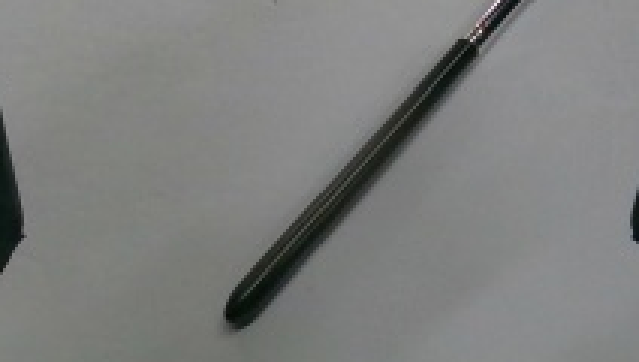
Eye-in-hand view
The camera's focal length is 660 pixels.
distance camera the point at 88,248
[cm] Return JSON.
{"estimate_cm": 16.1}
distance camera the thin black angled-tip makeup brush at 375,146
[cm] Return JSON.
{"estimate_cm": 18.0}
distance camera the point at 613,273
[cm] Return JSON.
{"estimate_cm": 17.3}
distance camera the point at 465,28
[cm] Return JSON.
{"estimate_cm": 20.1}
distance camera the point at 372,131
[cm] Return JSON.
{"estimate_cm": 18.3}
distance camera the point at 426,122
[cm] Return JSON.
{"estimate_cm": 18.6}
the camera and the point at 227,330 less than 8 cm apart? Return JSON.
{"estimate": false}
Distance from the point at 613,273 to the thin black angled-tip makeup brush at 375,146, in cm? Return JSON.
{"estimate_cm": 7.0}
